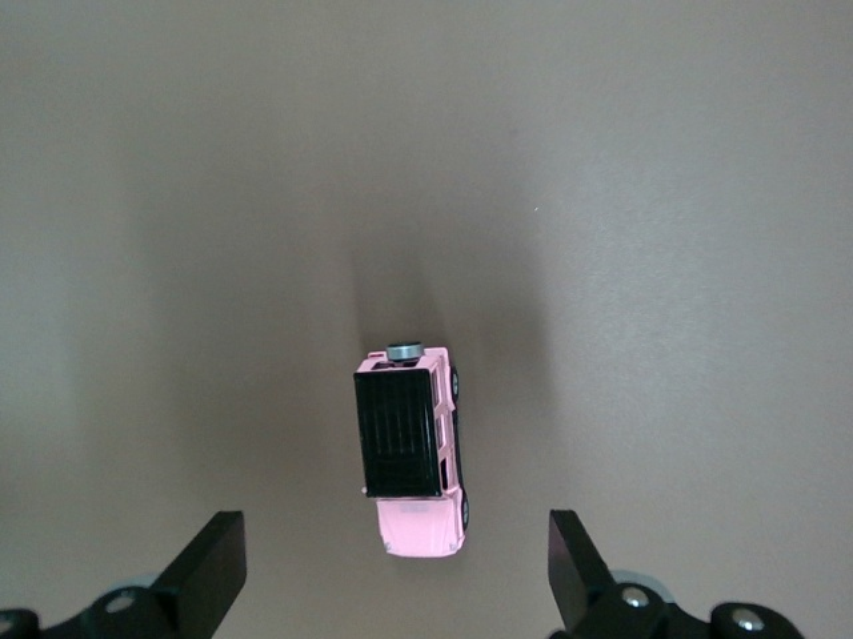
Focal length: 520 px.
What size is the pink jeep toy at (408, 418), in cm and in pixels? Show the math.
Physical size ≈ 12.6 cm
Edges: (403, 344), (420, 556)
Size in the image = sqrt((420 - 403)^2 + (556 - 344)^2) = 213 px
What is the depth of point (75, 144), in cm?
35.9
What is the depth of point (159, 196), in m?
0.350
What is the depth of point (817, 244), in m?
0.272
